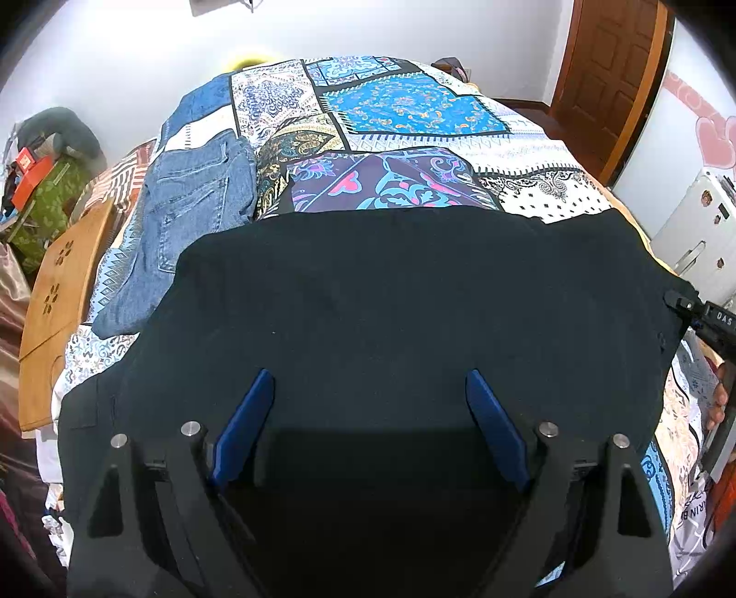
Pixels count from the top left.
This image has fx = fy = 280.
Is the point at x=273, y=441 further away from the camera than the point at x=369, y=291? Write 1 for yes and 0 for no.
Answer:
0
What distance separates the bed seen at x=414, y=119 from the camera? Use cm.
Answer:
I'd say 35.6 centimeters.
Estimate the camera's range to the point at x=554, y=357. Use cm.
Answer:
It's 11.9 centimeters away.
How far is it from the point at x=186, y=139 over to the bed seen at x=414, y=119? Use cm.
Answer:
About 42.3 centimeters.
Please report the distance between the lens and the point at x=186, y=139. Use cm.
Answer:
Depth: 39.8 centimeters.
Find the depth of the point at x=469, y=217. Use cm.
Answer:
I'd say 17.2 centimeters.
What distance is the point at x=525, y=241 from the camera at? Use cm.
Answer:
Estimated at 16.1 centimeters.
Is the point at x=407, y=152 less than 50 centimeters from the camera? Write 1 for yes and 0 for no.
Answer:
1
